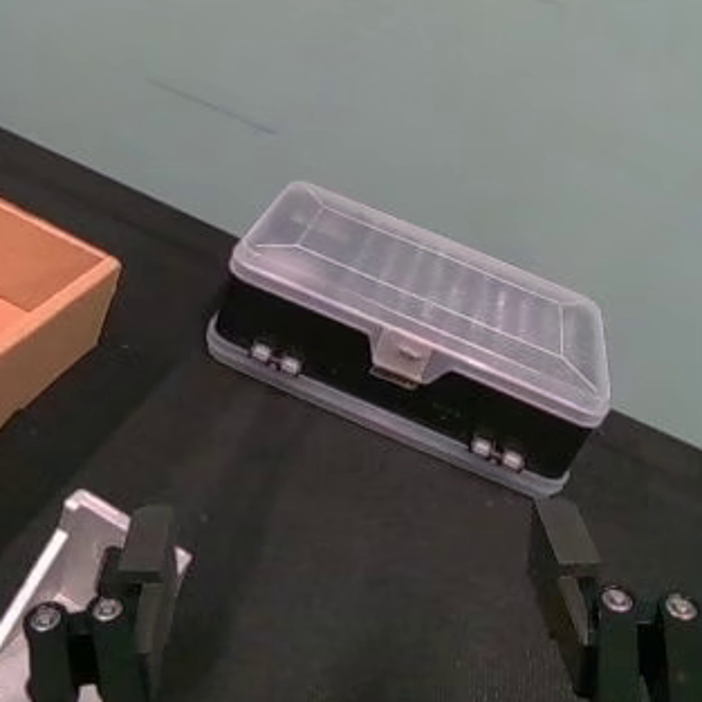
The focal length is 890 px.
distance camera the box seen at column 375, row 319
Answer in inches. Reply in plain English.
The range from the camera to the box seen at column 375, row 319 is 13.2in.
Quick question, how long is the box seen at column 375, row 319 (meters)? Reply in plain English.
A ruler laid along the box seen at column 375, row 319 would read about 0.151m.
